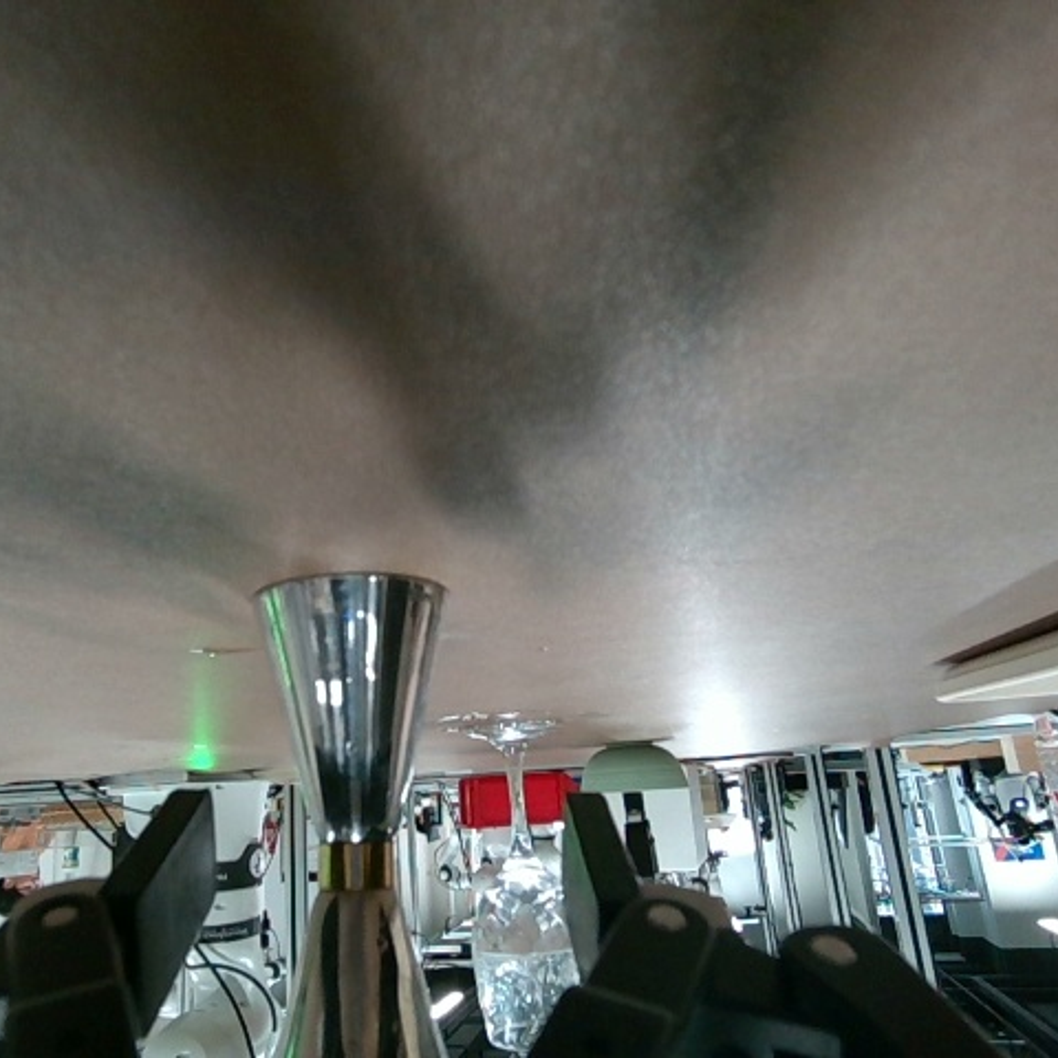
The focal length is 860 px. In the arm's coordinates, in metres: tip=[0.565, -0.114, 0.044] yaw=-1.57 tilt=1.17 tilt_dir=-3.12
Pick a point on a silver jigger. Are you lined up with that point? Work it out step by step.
Silver jigger: pixel (351, 664)
Going straight down, the gripper lands at: (385, 861)
Offset right in the image: about -0.004 m
Offset up in the image: about 0.012 m
Image right, in the arm's axes = (cos(yaw), sin(yaw)) = (cos(-1.57), sin(-1.57)) = (0.001, -1.000)
Image up, in the arm's axes = (-sin(yaw), cos(yaw)) = (1.000, 0.001)
Move = offset right * image right + offset up * image up = -0.004 * (0.001, -1.000) + 0.012 * (1.000, 0.001) = (0.012, 0.004) m
New position = tip + move = (0.565, -0.114) + (0.012, 0.004) = (0.577, -0.110) m
Length of the move = sqrt(0.012^2 + 0.004^2) = 0.013 m
Lined up (within 0.02 m)? 0.013 < 0.02, so yes
